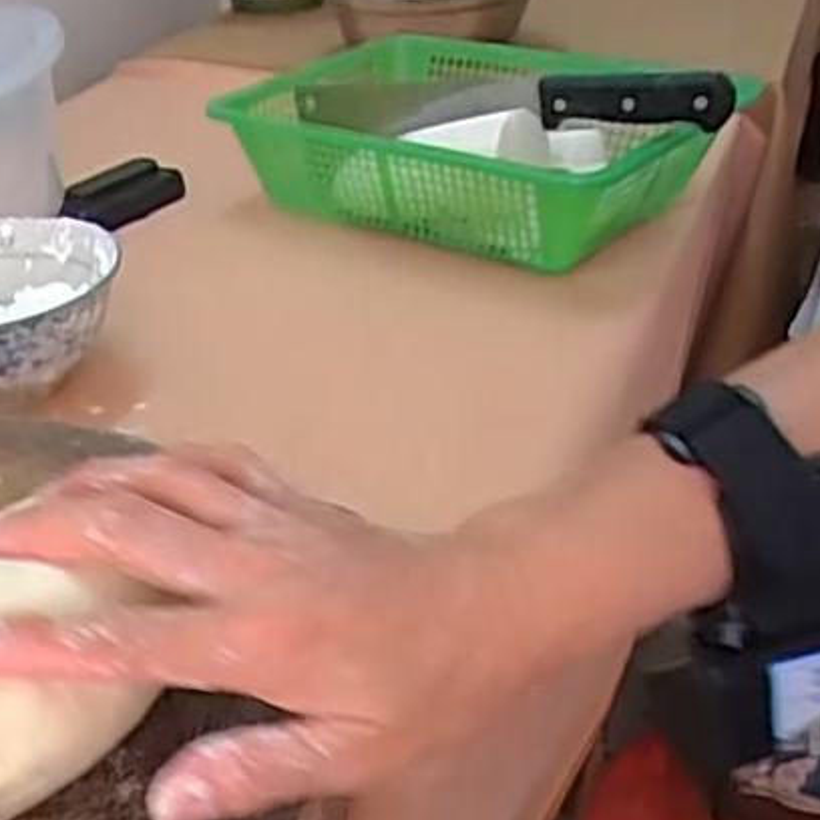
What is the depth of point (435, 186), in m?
0.728
